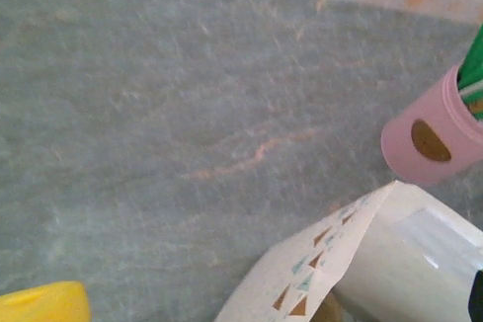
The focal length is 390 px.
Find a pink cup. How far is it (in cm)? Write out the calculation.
Pixel: (439, 110)
Endpoints: (412, 104), (466, 167)
Size in pixels = √((466 − 412)² + (167 − 104)²) = 83 px
Physical size ≈ 9.5 cm
Distance = focal length × physical size ÷ size in pixels = 390 × 9.5 ÷ 83 = 44.6 cm
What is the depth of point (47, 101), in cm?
44.0
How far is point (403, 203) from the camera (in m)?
0.209
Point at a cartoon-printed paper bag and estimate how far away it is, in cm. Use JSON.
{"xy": [399, 256], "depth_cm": 25.9}
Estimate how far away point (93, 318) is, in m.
0.370
